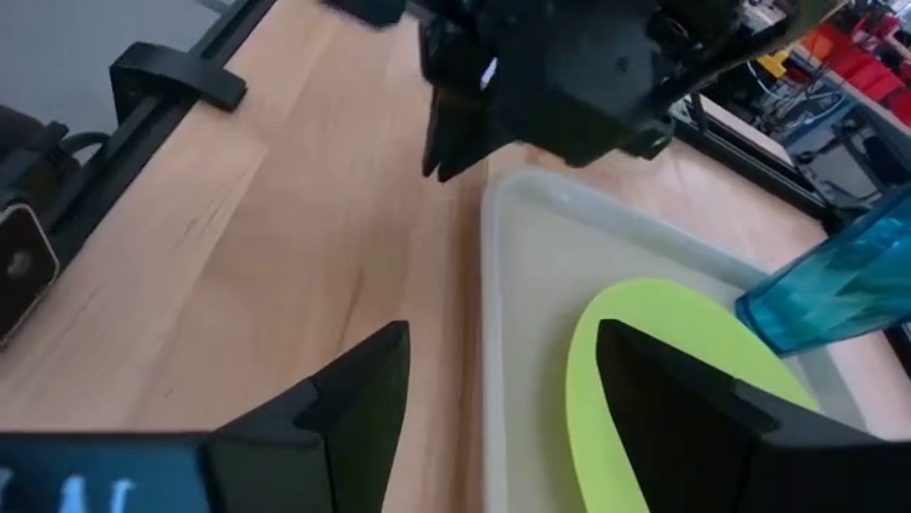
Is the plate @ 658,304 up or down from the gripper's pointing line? down
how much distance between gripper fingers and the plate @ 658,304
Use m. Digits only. 0.254
